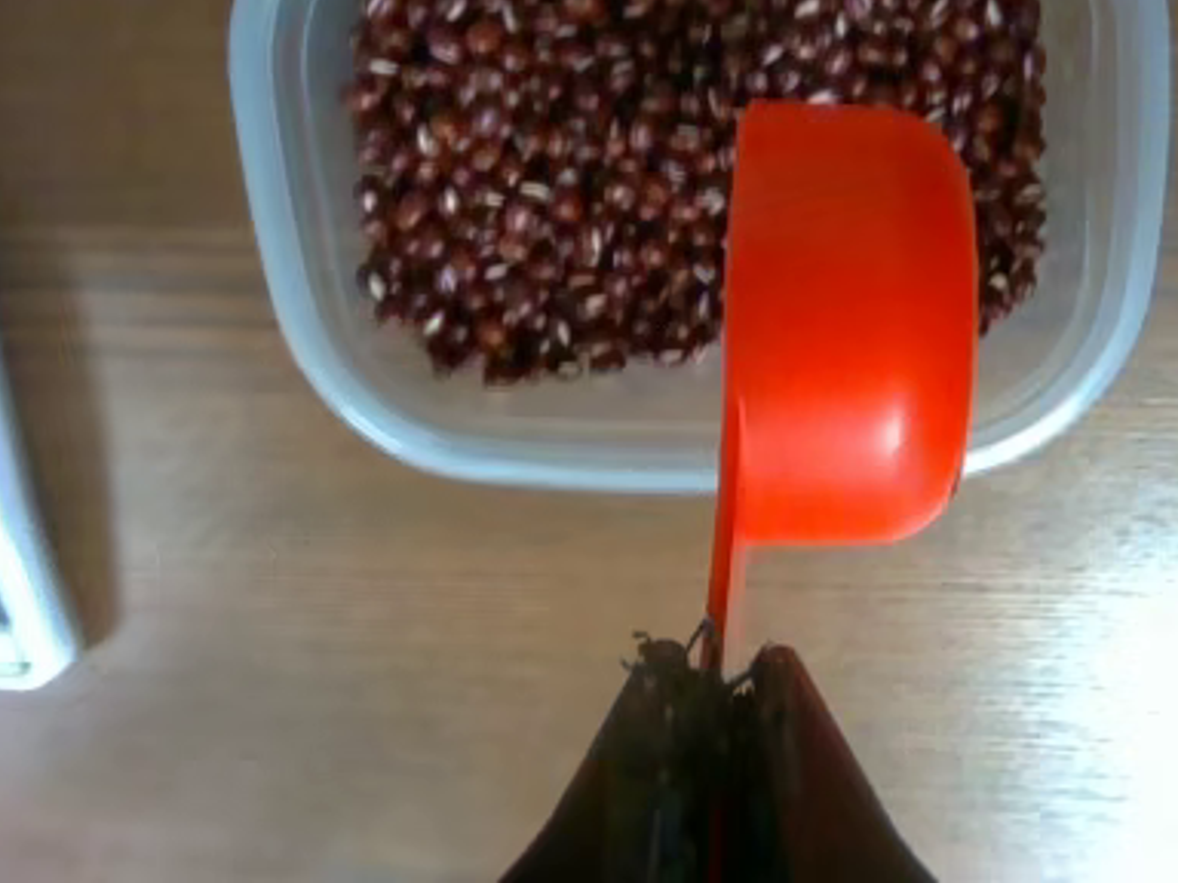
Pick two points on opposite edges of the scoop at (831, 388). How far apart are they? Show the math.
Actual size ≈ 2.4 cm
Opposite edges: (726, 382), (968, 396)
Size in the image = √((968 − 726)² + (396 − 382)²) = 242 px
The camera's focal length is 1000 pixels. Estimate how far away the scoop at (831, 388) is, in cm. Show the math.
Distance from the camera = focal length × actual size ÷ size in the image = 1000 × 2.4 ÷ 242 = 9.9 cm
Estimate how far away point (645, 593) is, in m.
0.28
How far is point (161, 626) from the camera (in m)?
0.31
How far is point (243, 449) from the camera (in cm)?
28.5
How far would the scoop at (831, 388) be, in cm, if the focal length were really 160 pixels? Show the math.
Distance from the camera = focal length × actual size ÷ size in the image = 160 × 2.4 ÷ 242 = 1.6 cm
